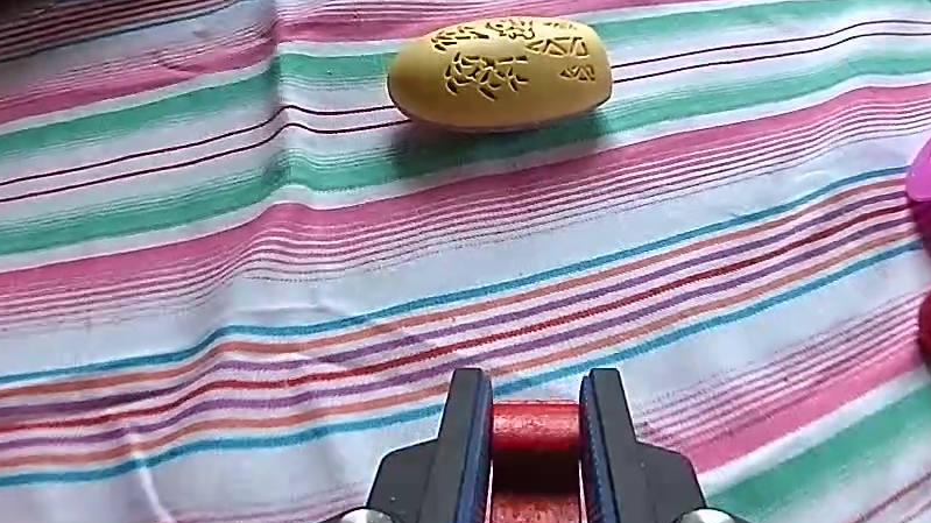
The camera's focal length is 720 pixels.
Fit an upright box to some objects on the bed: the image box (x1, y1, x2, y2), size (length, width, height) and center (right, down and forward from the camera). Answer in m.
1. yellow oval case: [387, 16, 612, 132], [0.070, 0.033, 0.024], [0.011, -0.057, 0.229] m

